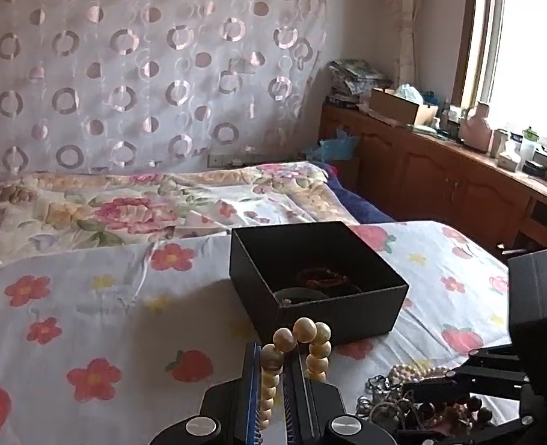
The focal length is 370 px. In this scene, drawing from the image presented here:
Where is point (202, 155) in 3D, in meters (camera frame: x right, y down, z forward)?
(-0.427, -0.409, 2.186)

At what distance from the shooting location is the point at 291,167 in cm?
157.8

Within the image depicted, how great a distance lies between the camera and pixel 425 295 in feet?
1.301

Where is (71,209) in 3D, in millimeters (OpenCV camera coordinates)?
(-637, -54, 1049)

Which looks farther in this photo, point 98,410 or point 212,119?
point 212,119

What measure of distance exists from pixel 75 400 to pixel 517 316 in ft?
0.921

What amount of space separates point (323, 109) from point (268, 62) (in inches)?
20.21

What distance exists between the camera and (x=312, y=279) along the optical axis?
1.282ft

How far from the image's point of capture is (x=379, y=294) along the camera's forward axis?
29.7 cm

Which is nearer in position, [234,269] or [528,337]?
[528,337]

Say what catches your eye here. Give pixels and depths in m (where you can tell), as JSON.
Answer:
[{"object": "white pearl necklace", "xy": [270, 391]}, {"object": "black open box", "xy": [315, 274], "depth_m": 0.403}, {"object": "bedsheet", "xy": [92, 334], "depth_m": 0.284}]

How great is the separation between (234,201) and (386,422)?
3.578 ft

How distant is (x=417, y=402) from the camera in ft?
0.785

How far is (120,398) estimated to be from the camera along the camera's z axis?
0.230 meters

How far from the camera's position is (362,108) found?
2.068 m

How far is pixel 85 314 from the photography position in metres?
0.304

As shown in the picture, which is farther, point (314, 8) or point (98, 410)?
point (314, 8)

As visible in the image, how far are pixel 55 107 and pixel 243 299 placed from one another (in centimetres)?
188.5
